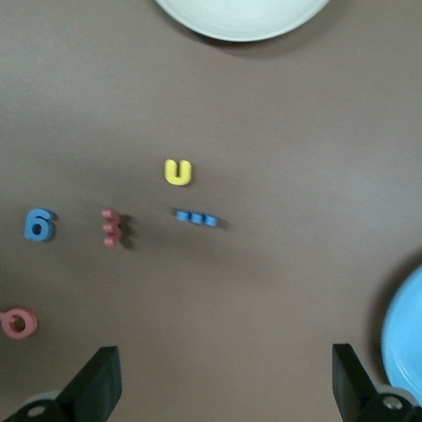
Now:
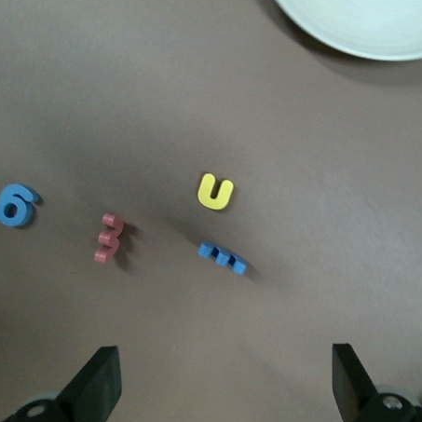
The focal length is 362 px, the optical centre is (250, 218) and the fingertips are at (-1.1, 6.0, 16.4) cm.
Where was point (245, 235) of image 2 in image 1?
[210, 197]
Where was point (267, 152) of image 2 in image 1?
[207, 131]
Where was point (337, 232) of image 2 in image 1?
[278, 175]
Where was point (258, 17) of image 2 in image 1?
[172, 35]
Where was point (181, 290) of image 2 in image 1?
[174, 251]
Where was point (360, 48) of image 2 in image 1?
[253, 34]
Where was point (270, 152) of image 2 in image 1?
[209, 130]
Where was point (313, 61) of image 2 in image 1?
[222, 54]
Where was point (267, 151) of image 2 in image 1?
[207, 130]
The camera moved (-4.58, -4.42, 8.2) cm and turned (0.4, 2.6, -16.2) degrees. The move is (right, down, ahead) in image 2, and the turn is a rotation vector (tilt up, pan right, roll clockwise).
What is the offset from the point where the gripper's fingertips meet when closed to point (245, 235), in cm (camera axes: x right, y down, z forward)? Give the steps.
Match in image 1: (210, 197)
Lens distortion: small
Corrected for the turn = (210, 197) rotated by (-0.4, -2.6, 16.2) degrees = (201, 187)
Disparity in y = 187 - 235 = -48 px
Pixels from centre = 187 - 218 = -31 px
Depth = (focal length · move down - pixels from centre · move ahead) / disparity = (362 · (-4.42) - (-31) · 8.2) / (-48) = (-1600.04 - (-254.2)) / (-48) = -1345.84 / (-48) = 28.0 cm
Right of the camera = (x - centre x) · depth / focal length = (245 - 250) · 28.0 / 362 = -0.4 cm
Down from the camera = (y - centre y) · depth / focal length = (235 - 218) · 28.0 / 362 = 1.3 cm
Offset = (right, down, depth) - fingertips = (-0.4, 1.3, 28.0) - (-1.1, 6.0, 16.4) = (0.7, -4.7, 11.6) cm
If I closed now, would that point be between the fingertips? no
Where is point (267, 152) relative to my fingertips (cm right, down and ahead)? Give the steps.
Match in image 1: (207, 131)
Lens distortion: small
Corrected for the turn = (207, 131) rotated by (-0.4, -2.6, 16.2) degrees = (216, 122)
Disparity in x = 216 - 267 = -51 px
Pixels from centre = 216 - 250 = -34 px
Depth = (focal length · move right - pixels from centre · move ahead) / disparity = (362 · (-4.58) - (-34) · 8.2) / (-51) = (-1657.96 - (-278.8)) / (-51) = -1379.16 / (-51) = 27.0 cm
Right of the camera = (x - centre x) · depth / focal length = (267 - 250) · 27.0 / 362 = 1.3 cm
Down from the camera = (y - centre y) · depth / focal length = (152 - 218) · 27.0 / 362 = -4.9 cm
Offset = (right, down, depth) - fingertips = (1.3, -4.9, 27.0) - (-1.1, 6.0, 16.4) = (2.4, -10.9, 10.6) cm
If I closed now, would that point be between the fingertips? no
